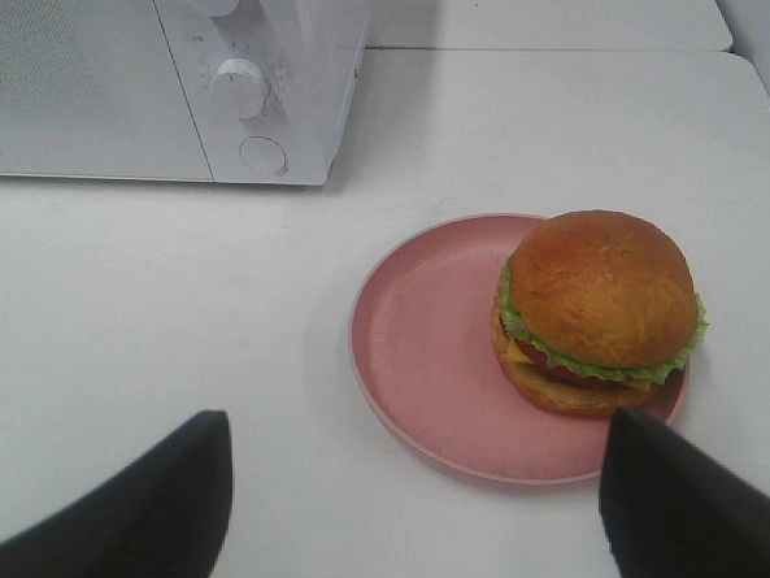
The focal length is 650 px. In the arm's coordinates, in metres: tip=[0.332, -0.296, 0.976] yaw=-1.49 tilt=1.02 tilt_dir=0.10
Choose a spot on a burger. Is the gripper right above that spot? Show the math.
Burger: pixel (599, 314)
Going straight down, the gripper lands: below the picture
Gap right in the picture: about 0.094 m
Gap up in the picture: about 0.143 m
Picture right, in the arm's axes = (cos(yaw), sin(yaw)) = (cos(-1.49), sin(-1.49)) = (0.081, -0.997)
Picture up, in the arm's axes = (-sin(yaw), cos(yaw)) = (0.997, 0.081)
Move = gap right * picture right + gap up * picture up = 0.094 * (0.081, -0.997) + 0.143 * (0.997, 0.081) = (0.150, -0.082) m
Goal = tip + move = (0.332, -0.296) + (0.150, -0.082) = (0.482, -0.378) m
Distance to move = sqrt(0.150^2 + (-0.082)^2) = 0.171 m
Lined up (within 0.02 m)? 0.171 >= 0.02, so no
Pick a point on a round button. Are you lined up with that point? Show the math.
Round button: pixel (261, 152)
Going straight down, the gripper lands: below the picture
Gap right in the picture: about -0.119 m
Gap up in the picture: about 0.341 m
Picture right, in the arm's axes = (cos(yaw), sin(yaw)) = (cos(-1.49), sin(-1.49)) = (0.081, -0.997)
Picture up, in the arm's axes = (-sin(yaw), cos(yaw)) = (0.997, 0.081)
Move = gap right * picture right + gap up * picture up = -0.119 * (0.081, -0.997) + 0.341 * (0.997, 0.081) = (0.330, 0.146) m
Goal = tip + move = (0.332, -0.296) + (0.330, 0.146) = (0.662, -0.150) m
Distance to move = sqrt(0.330^2 + 0.146^2) = 0.361 m
Lined up (within 0.02 m)? 0.361 >= 0.02, so no
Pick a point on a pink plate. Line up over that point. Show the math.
Pink plate: pixel (431, 379)
Going straight down, the gripper lands: below the picture
Gap right in the picture: about 0.008 m
Gap up in the picture: about 0.156 m
Picture right, in the arm's axes = (cos(yaw), sin(yaw)) = (cos(-1.49), sin(-1.49)) = (0.081, -0.997)
Picture up, in the arm's axes = (-sin(yaw), cos(yaw)) = (0.997, 0.081)
Move = gap right * picture right + gap up * picture up = 0.008 * (0.081, -0.997) + 0.156 * (0.997, 0.081) = (0.156, 0.005) m
Goal = tip + move = (0.332, -0.296) + (0.156, 0.005) = (0.488, -0.291) m
Distance to move = sqrt(0.156^2 + 0.005^2) = 0.156 m
Already lined up (within 0.02 m)? 0.156 >= 0.02, so no
